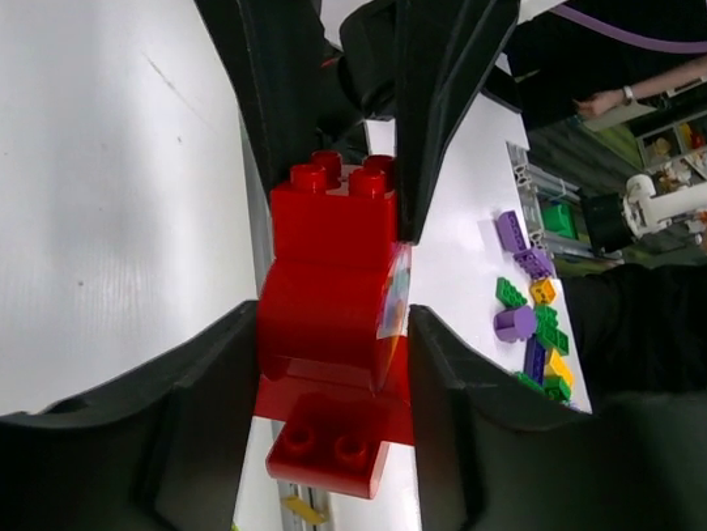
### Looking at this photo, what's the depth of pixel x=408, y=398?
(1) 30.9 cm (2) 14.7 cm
2

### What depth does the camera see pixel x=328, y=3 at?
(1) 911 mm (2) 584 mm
2

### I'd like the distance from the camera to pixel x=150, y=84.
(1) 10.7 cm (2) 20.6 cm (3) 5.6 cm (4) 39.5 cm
4

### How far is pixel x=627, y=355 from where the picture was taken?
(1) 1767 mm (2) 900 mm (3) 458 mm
2

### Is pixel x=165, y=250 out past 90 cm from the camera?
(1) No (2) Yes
1

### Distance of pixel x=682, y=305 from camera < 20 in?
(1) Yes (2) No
2

